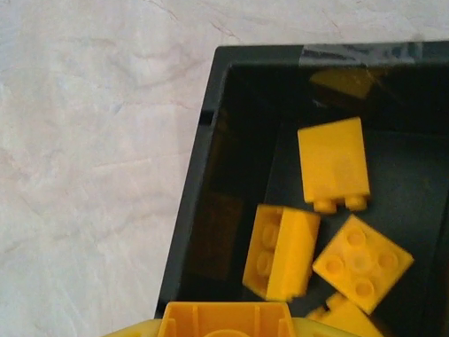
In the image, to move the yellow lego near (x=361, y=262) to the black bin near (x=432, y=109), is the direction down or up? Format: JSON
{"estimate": "up"}
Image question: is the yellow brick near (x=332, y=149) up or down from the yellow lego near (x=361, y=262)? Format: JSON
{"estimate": "up"}
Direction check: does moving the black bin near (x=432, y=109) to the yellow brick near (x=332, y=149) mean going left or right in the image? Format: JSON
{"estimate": "left"}
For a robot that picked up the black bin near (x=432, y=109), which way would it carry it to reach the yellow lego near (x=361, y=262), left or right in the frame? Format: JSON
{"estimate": "left"}
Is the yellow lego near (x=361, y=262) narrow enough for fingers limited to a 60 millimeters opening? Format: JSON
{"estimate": true}
